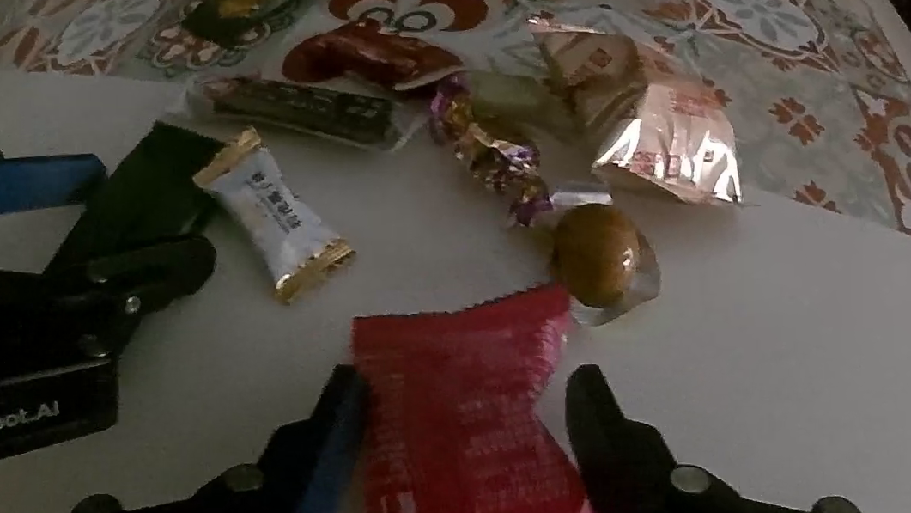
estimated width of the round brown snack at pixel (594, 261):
0.023 m
